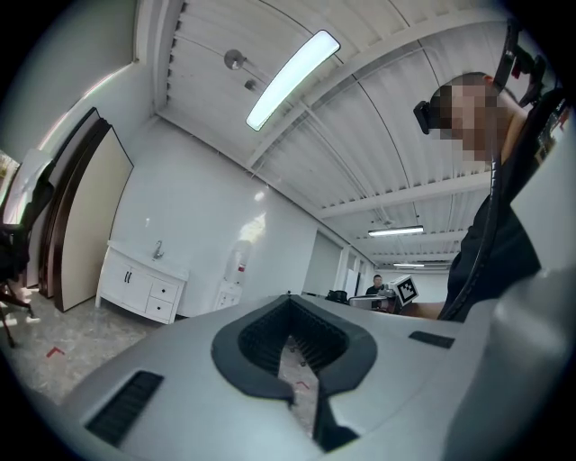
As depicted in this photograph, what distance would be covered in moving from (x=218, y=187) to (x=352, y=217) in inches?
113.88

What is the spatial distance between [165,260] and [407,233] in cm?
495.6

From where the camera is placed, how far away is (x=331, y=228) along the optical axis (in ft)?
11.417

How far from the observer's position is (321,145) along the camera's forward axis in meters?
1.631

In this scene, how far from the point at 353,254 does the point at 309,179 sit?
3.454 meters

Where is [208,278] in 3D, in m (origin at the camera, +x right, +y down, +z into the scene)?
(-1.199, 0.730, 1.823)

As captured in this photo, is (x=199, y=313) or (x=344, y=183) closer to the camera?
(x=199, y=313)

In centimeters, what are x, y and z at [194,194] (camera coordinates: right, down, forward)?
(-141.7, -54.7, 180.6)

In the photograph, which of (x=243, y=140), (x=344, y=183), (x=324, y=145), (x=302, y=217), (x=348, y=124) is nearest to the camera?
(x=348, y=124)

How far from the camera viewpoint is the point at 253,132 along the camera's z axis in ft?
5.611

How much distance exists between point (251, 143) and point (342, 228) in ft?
10.134

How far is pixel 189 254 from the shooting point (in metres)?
1.701

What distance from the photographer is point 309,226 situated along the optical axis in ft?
10.502

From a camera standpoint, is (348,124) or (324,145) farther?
(324,145)

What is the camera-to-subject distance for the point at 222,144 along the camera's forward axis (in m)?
1.923

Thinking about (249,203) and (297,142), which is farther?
(249,203)

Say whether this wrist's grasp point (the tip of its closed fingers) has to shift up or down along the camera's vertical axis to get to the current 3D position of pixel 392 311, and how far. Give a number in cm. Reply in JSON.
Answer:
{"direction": "down", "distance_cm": 16.6}

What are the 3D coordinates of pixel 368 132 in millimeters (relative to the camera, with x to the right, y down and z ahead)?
(943, -1141, 1236)

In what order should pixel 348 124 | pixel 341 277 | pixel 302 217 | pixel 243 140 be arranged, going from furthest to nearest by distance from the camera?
1. pixel 341 277
2. pixel 302 217
3. pixel 243 140
4. pixel 348 124

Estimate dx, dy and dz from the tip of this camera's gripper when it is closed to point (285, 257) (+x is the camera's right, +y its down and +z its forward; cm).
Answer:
(-4.3, 48.4, 260.1)

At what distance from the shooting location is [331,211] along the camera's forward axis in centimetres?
290.5

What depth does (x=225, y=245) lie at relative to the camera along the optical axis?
2040 mm

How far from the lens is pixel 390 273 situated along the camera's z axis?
16.098 ft

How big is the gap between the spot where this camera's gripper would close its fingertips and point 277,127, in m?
1.800

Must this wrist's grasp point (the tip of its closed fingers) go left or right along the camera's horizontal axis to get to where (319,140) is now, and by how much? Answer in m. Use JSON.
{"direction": "right", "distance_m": 0.409}

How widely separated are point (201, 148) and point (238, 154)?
673 millimetres

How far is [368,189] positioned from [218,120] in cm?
266.9
